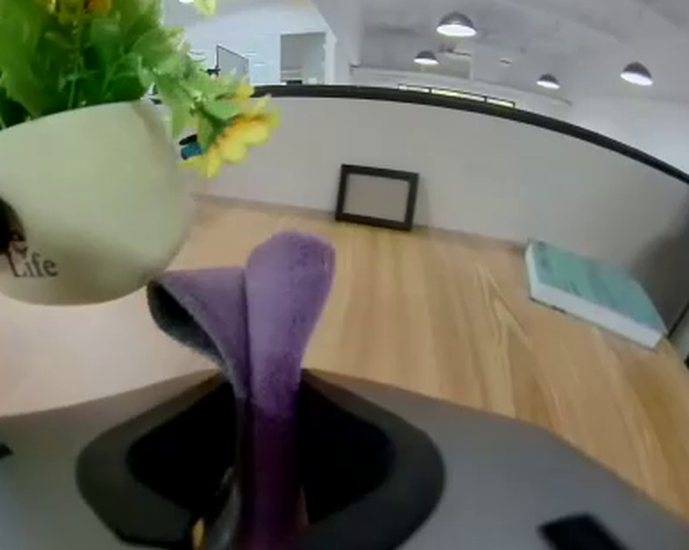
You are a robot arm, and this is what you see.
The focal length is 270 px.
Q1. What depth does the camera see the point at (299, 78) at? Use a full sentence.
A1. The camera is separated from the point at (299, 78) by 3.889 m.

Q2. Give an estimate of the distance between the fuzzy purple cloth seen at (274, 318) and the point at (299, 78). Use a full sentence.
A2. Between the fuzzy purple cloth seen at (274, 318) and the point at (299, 78), the distance is 5.145 m.

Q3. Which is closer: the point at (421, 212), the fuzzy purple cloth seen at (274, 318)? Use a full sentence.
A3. Of the point at (421, 212) and the fuzzy purple cloth seen at (274, 318), nearest the camera position is the fuzzy purple cloth seen at (274, 318).

